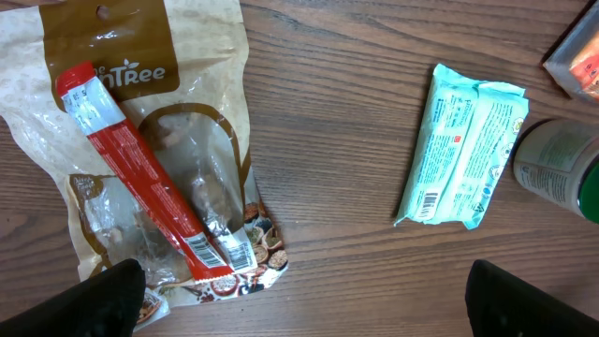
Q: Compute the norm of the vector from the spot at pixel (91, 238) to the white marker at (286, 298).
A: white marker not visible
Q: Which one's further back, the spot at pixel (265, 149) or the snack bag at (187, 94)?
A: the spot at pixel (265, 149)
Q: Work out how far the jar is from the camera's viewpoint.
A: roughly 0.225 m
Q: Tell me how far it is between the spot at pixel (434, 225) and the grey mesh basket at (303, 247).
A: not in view
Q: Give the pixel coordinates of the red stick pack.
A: (140, 187)
